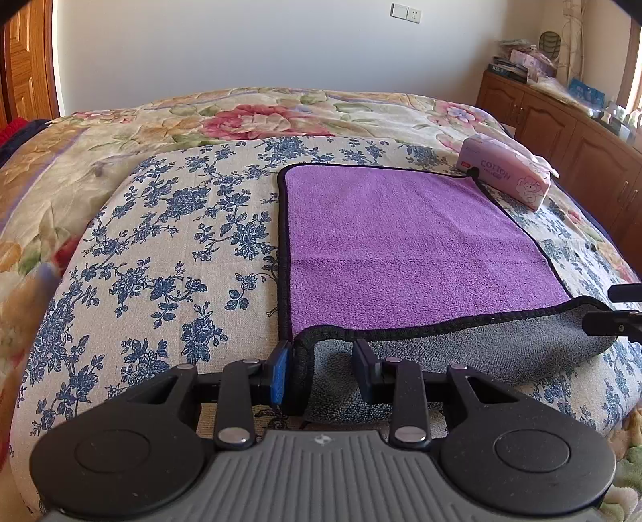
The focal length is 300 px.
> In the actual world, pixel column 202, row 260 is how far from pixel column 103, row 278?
9.2 cm
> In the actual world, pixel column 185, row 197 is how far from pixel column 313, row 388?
26.2 cm
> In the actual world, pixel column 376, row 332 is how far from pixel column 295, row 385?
6.9 cm
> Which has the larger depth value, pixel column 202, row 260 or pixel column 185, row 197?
Pixel column 185, row 197
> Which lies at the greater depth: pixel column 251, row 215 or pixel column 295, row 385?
Pixel column 251, row 215
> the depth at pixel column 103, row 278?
20.3 cm
